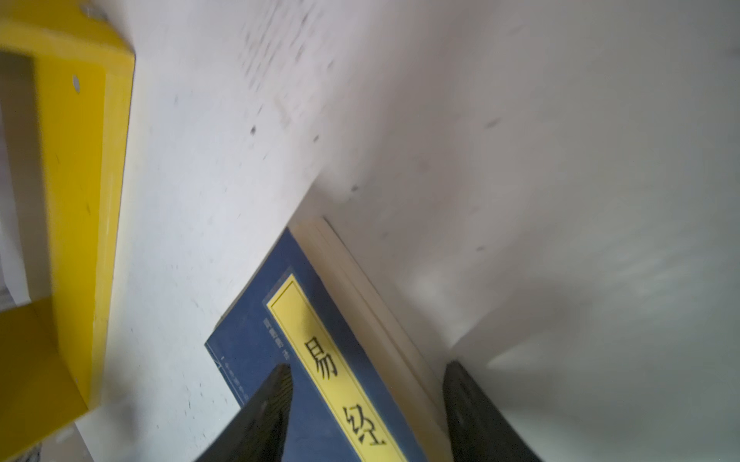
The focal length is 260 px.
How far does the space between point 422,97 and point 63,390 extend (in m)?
0.61

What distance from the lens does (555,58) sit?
2.46 inches

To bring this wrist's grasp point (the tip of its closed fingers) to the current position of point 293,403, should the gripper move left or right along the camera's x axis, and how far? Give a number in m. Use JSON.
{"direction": "left", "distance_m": 0.031}

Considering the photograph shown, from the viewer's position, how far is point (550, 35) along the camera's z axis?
0.203 feet

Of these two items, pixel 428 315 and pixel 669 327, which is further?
pixel 428 315

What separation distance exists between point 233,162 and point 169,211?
0.252 feet

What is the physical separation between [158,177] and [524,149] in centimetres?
19.9

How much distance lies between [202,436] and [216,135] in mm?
241

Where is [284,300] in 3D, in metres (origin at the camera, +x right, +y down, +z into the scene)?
(-0.033, 0.027, 0.103)

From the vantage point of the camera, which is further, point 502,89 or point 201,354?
point 201,354

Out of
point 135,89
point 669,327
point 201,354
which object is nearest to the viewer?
point 669,327

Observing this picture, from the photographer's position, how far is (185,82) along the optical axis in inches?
5.14

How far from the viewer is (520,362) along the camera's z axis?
0.270 ft

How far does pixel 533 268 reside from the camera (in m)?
0.07

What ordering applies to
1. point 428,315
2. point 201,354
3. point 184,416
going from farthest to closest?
point 184,416
point 201,354
point 428,315

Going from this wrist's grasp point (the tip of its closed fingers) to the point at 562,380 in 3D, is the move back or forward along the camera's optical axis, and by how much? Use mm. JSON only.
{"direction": "back", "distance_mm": 17}

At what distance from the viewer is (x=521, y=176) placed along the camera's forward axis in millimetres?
71

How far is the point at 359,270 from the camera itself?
10.3 centimetres

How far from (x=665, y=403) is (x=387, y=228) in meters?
0.09

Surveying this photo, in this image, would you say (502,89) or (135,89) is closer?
(502,89)

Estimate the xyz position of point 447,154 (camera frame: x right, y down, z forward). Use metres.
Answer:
(0.024, -0.021, 0.079)

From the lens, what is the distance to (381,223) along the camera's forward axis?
9.5cm

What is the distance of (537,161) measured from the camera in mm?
68

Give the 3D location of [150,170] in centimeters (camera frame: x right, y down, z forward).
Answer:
(-14.2, -3.4, 16.8)

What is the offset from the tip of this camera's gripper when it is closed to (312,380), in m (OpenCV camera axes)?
(-0.021, 0.006, 0.008)

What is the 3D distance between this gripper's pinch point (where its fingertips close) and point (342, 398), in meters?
0.01

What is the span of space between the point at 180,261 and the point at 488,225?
189 millimetres
